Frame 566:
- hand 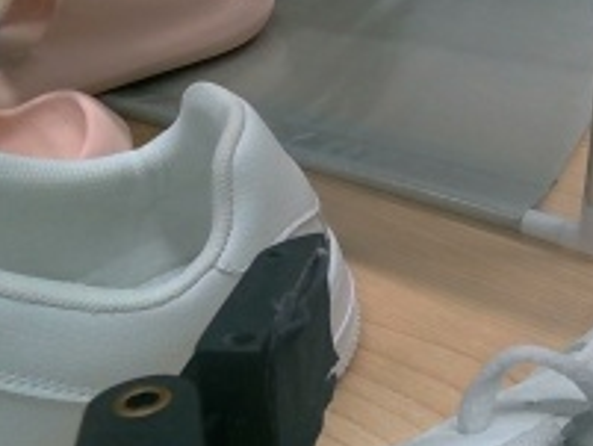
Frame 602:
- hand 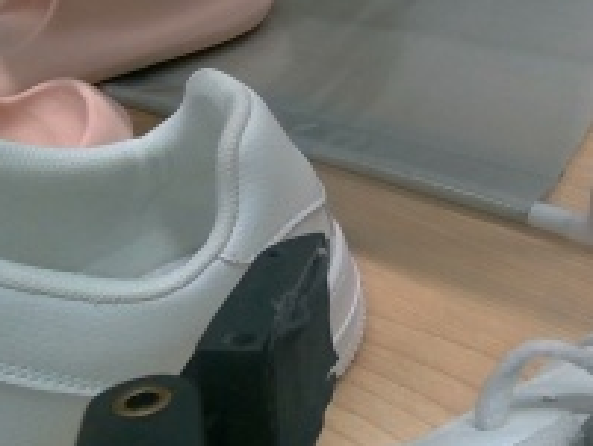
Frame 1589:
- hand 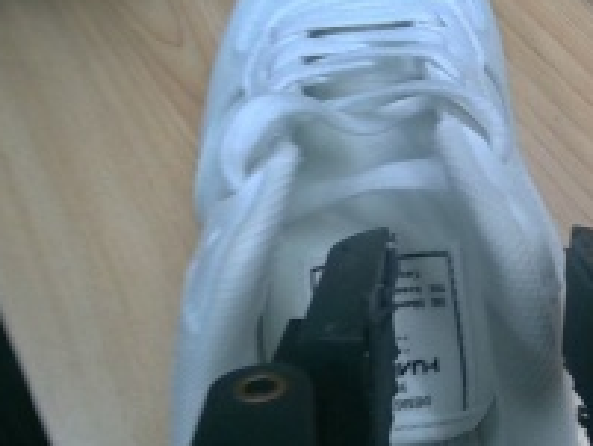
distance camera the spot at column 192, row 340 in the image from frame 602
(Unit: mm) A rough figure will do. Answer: Around 180 millimetres.
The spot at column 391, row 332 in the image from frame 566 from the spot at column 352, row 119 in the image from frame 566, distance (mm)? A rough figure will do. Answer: Around 147 millimetres.
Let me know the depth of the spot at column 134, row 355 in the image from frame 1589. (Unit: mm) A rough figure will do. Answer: Around 222 millimetres.
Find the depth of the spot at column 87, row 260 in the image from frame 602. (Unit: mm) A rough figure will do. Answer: Around 240 millimetres.
